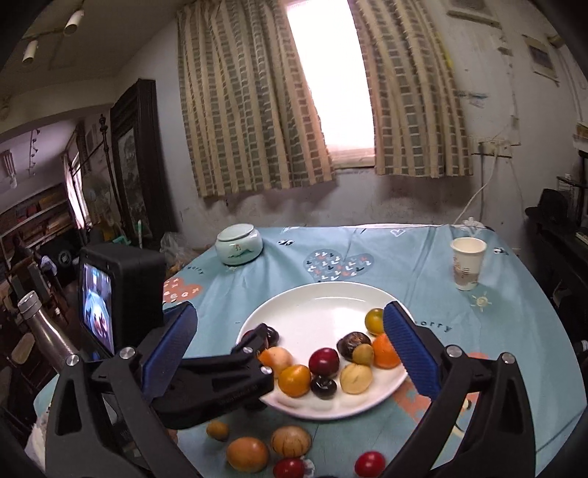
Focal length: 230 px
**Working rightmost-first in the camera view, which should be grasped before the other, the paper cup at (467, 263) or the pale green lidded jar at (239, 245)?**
the paper cup

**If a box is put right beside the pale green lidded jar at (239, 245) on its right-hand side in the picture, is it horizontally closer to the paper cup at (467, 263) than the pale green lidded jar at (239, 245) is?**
yes

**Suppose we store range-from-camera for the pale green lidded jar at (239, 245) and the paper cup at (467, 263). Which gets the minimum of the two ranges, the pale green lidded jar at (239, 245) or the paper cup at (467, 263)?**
the paper cup

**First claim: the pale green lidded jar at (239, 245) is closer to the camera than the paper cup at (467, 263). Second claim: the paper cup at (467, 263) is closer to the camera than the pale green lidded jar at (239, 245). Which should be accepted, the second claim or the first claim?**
the second claim

